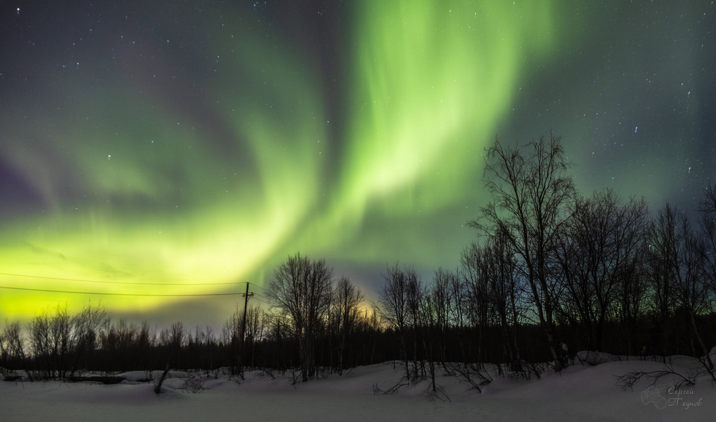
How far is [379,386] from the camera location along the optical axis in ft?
101

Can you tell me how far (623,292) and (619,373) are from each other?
14217mm

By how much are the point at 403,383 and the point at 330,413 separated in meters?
15.4

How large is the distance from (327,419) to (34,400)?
53.5ft

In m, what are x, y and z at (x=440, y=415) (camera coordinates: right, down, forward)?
(3.63, 8.95, 15.38)

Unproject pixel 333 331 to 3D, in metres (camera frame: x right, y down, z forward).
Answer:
(-3.79, 18.45, 53.66)

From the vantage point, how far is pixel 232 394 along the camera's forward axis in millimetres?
27797

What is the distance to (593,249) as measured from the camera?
23469 mm

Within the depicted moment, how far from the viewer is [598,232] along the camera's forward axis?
2409 centimetres

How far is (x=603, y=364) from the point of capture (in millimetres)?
15828

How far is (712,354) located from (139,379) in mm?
45983

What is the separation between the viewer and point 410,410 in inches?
688

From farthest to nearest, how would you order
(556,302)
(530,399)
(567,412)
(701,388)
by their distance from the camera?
(556,302) > (530,399) > (567,412) > (701,388)

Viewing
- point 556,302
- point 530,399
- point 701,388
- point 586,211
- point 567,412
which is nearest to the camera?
point 701,388

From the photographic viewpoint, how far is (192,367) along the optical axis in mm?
69000

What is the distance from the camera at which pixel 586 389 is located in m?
15.0

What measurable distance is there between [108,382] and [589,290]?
36.0 meters

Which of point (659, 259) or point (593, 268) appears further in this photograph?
point (659, 259)

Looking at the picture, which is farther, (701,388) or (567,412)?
(567,412)

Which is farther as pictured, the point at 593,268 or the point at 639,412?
the point at 593,268

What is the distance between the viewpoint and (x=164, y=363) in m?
72.2

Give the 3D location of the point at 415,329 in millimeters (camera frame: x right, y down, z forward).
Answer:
(4793, 9834, 29172)

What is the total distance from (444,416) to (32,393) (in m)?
24.9
